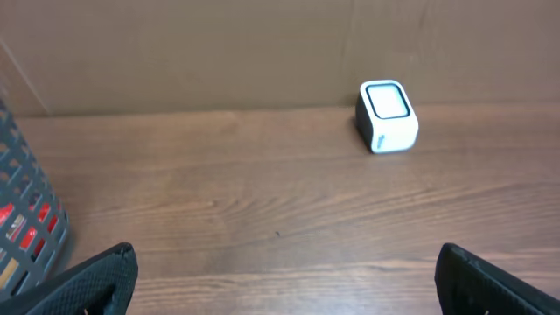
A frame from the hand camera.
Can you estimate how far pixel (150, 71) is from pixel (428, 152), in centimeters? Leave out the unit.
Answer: 58.8
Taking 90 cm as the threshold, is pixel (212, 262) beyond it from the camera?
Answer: Nope
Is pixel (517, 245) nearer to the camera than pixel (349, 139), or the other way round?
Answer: pixel (517, 245)
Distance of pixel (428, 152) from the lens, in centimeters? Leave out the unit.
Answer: 55.1
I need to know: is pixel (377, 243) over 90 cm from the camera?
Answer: Nope
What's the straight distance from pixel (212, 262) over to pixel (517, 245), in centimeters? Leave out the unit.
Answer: 43.9
